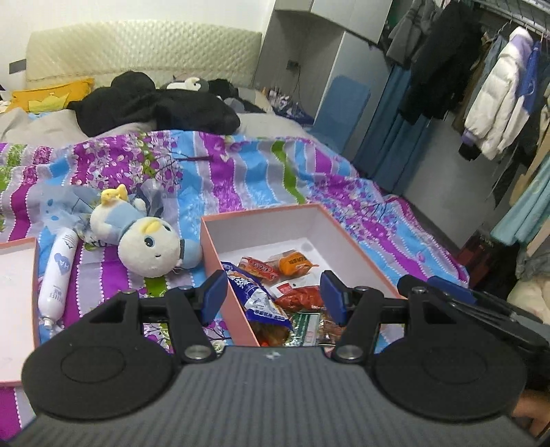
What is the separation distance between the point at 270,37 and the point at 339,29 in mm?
571

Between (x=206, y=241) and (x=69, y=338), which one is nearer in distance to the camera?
(x=69, y=338)

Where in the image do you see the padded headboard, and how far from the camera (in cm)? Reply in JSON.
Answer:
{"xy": [137, 51], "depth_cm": 132.9}

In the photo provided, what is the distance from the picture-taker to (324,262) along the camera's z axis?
2.160 ft

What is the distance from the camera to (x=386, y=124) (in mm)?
2246

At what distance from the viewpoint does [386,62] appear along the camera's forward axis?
6.221 ft

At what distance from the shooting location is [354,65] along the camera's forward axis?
1774 mm

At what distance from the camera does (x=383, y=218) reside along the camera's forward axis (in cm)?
88.0

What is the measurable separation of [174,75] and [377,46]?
66.22 inches

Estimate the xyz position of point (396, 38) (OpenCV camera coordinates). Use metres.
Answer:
(0.732, -1.066, 1.142)

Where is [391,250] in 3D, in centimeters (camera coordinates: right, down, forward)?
(37.6, 11.3, 76.8)

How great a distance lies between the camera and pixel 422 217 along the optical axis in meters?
2.206

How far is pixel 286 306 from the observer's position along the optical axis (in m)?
0.462

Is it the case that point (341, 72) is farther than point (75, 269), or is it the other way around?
point (341, 72)

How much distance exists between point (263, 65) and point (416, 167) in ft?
5.545

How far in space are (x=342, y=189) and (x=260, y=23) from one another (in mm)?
1684

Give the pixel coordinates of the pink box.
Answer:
(220, 254)

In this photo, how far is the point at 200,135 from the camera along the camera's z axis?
0.756m
